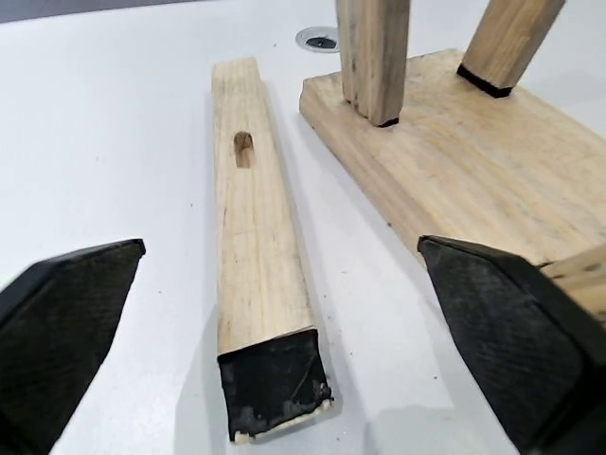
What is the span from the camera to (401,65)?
0.15 meters

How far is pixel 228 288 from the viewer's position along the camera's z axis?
11.7 cm

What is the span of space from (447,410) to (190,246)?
0.13 metres

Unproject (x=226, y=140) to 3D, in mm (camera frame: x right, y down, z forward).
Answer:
(-46, -61, 178)

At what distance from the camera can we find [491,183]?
0.15m

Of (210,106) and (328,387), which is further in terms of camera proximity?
(210,106)

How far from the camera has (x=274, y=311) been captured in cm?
11.0

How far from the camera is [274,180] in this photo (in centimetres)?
15.5

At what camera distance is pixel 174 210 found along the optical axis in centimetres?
16.5

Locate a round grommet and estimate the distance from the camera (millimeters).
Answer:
(322,39), 304 millimeters

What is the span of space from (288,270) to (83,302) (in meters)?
0.07

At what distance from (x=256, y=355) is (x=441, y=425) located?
7.3 cm

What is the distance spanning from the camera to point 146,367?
0.11 m

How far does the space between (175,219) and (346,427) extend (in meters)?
0.13

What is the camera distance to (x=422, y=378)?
114 mm

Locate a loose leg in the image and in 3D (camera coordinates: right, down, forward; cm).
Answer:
(254, 250), at (-2.1, 0.5, 12.8)

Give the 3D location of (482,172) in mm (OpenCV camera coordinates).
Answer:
(97, -35, 153)

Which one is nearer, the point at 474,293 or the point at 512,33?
the point at 474,293
